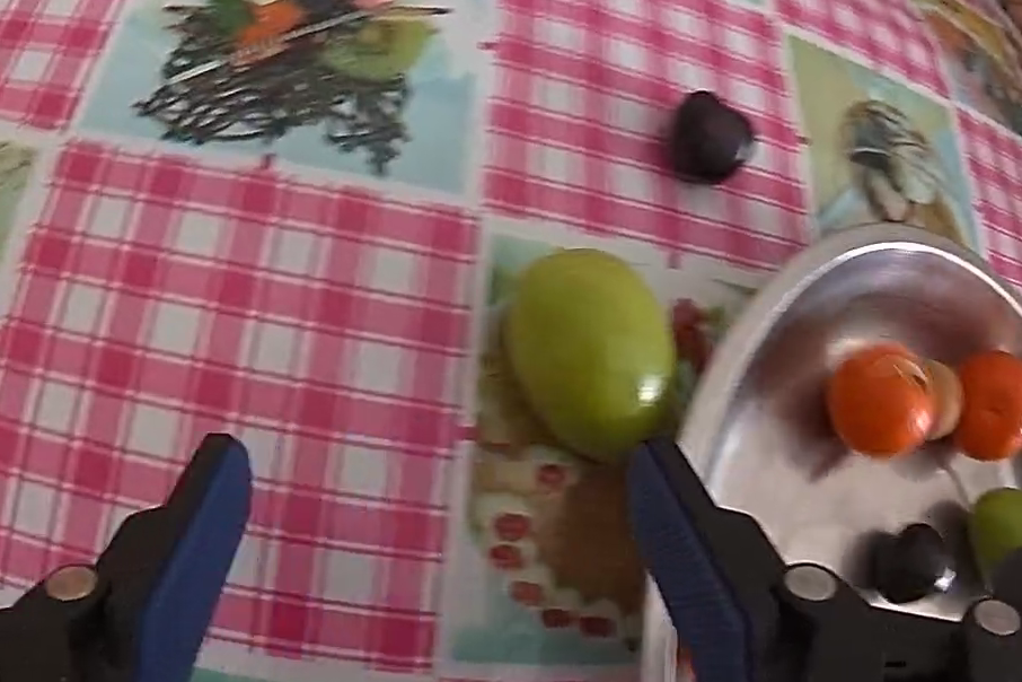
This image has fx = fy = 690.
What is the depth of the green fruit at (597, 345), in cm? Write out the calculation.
True size ~ 3.9 cm
Edges: (524, 398), (658, 302)
Size in pixels = sqrt((658 - 524)**2 + (398 - 302)**2) = 165 px
Distance = focal length * true size / size in pixels = 690 * 3.9 / 165 = 16.3 cm
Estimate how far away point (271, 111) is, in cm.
19.4
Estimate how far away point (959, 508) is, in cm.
19.2
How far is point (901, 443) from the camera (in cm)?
16.7
